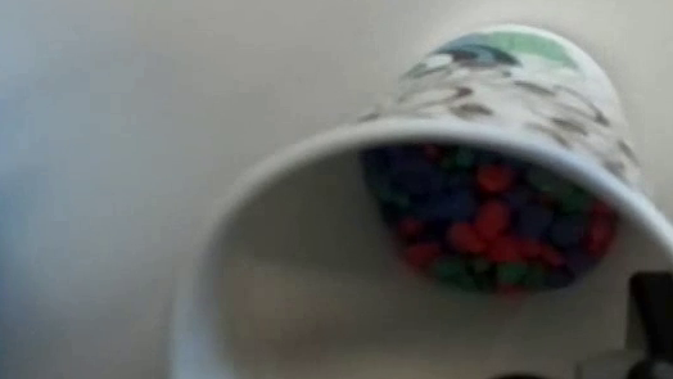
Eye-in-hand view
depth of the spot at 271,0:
0.235 m
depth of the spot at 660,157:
0.241 m
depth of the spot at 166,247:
0.273 m
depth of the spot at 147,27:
0.242 m
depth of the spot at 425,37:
0.234 m
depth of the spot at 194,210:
0.266 m
